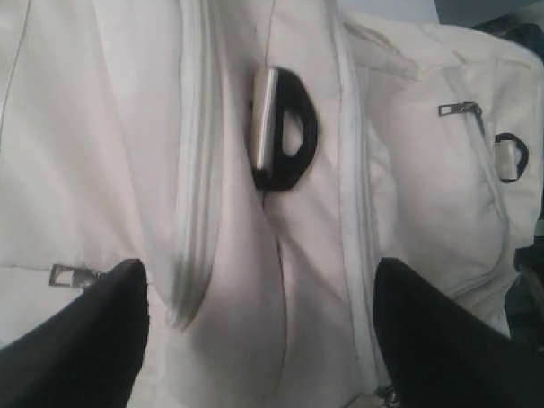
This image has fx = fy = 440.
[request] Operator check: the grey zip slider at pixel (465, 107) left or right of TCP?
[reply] Pretty sure it's right.
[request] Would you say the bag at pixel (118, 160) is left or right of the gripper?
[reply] I'd say left.
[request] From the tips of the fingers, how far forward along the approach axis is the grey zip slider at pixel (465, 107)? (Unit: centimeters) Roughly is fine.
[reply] It's 30 centimeters.
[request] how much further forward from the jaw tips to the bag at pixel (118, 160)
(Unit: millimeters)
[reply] 136 millimeters along the approach axis.
